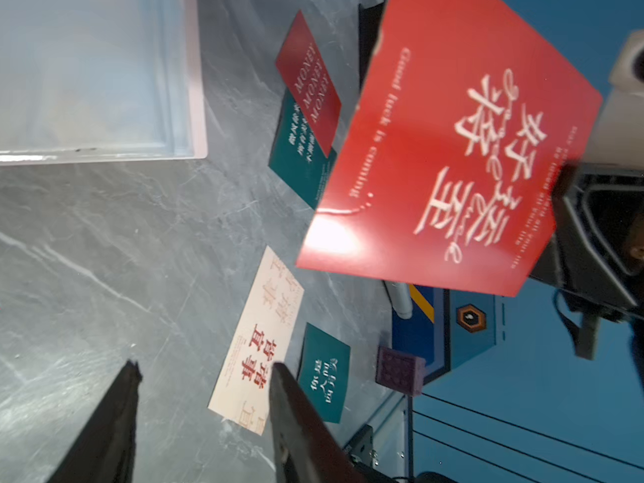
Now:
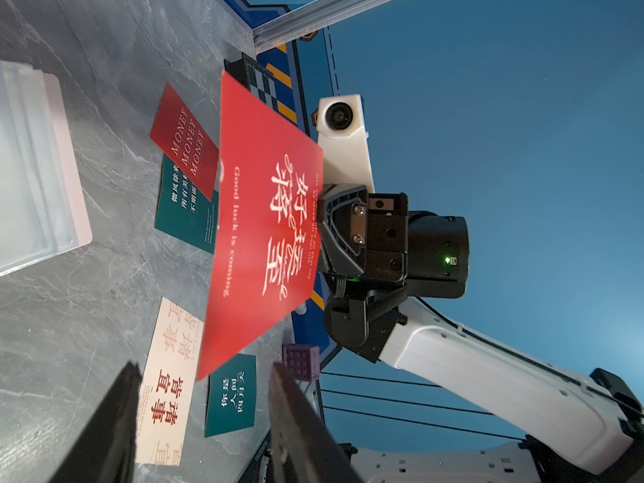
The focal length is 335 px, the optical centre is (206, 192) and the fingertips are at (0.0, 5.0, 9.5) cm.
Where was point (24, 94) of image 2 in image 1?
out of view
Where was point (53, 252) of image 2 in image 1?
[169, 154]
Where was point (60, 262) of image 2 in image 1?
[174, 168]
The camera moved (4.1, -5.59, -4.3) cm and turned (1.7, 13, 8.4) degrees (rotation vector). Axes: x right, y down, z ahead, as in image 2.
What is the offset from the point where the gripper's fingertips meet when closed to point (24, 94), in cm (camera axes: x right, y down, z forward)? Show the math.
Match in image 1: out of view, so can't triangulate
Estimated depth ≈ 26.2 cm
Right of the camera ≈ -14.3 cm
Down from the camera ≈ -7.1 cm
Offset = (right, down, depth) - fingertips = (-14.3, -7.1, 26.2) - (0.0, 5.0, 9.5) = (-14.3, -12.1, 16.7) cm
Between the fingers? no
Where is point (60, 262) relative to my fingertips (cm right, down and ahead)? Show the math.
Match in image 1: (174, 168)
Lens distortion: small, but non-square pixels can throw off triangulation
Estimated depth ≈ 27.8 cm
Right of the camera ≈ -12.1 cm
Down from the camera ≈ 5.4 cm
Offset = (right, down, depth) - fingertips = (-12.1, 5.4, 27.8) - (0.0, 5.0, 9.5) = (-12.1, 0.4, 18.3) cm
Between the fingers? no
